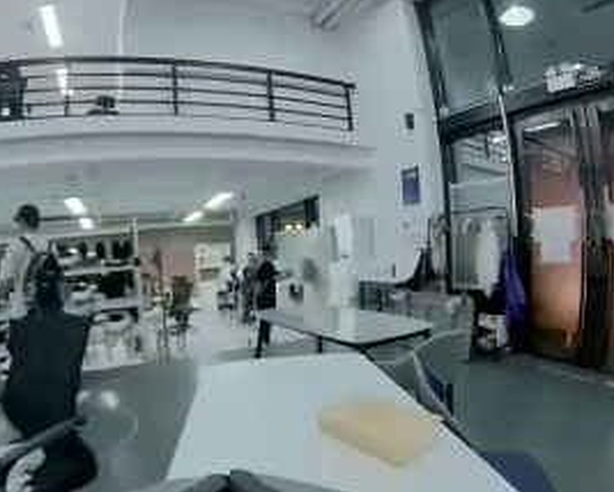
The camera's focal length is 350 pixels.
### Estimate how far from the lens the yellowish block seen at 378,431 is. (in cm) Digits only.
60.6

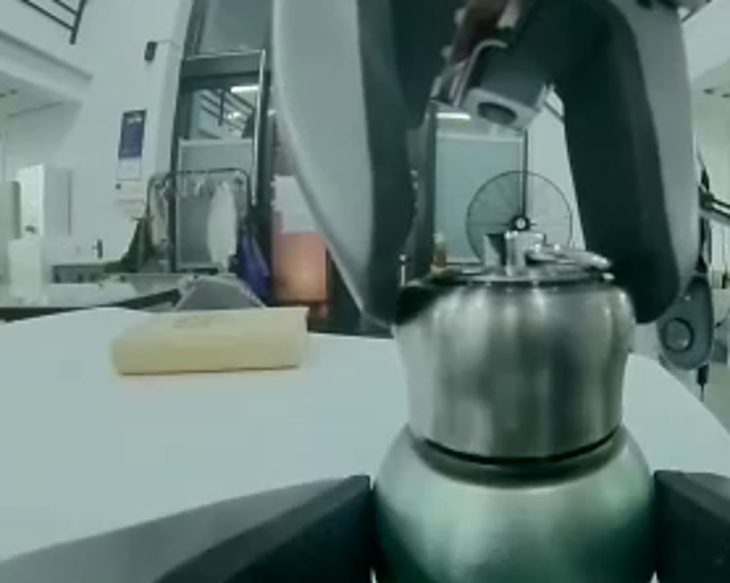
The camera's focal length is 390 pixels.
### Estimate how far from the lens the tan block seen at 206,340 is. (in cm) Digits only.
46.6

